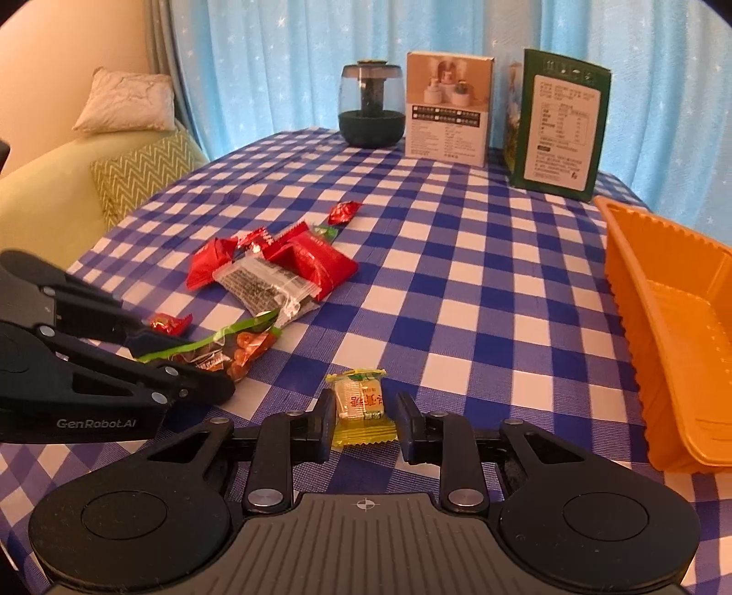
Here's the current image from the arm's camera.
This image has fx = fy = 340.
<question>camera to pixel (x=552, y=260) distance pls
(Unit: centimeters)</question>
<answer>Somewhere near 28.6 cm.</answer>
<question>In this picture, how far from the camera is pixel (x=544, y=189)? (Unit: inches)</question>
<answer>Somewhere near 15.9 in.</answer>
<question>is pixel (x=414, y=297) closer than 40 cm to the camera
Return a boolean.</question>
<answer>true</answer>
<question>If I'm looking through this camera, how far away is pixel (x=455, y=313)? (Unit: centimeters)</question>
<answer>Pixel (x=455, y=313) sits about 23.7 cm away.</answer>
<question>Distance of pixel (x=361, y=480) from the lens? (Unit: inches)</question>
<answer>Estimated at 6.0 in.</answer>
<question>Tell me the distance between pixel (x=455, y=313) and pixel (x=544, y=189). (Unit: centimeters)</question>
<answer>About 30.2 cm apart.</answer>
